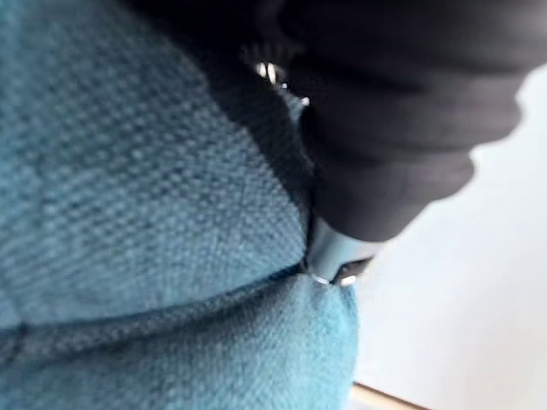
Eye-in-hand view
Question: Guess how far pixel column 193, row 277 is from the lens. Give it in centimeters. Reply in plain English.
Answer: The distance from the camera to pixel column 193, row 277 is 6.3 cm.

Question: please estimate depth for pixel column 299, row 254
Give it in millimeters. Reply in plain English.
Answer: In camera coordinates, pixel column 299, row 254 has a depth of 86 mm.

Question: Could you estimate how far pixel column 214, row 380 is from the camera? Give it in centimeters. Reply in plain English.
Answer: From where the picture was taken, pixel column 214, row 380 is about 6.0 cm away.

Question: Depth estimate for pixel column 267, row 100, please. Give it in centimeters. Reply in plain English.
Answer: The estimated depth of pixel column 267, row 100 from the camera is 7.2 cm.

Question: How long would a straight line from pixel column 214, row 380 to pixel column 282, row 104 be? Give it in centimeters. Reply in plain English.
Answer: The Euclidean distance from pixel column 214, row 380 to pixel column 282, row 104 measures 7.3 cm.

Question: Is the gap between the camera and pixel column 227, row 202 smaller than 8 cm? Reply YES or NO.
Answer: YES.

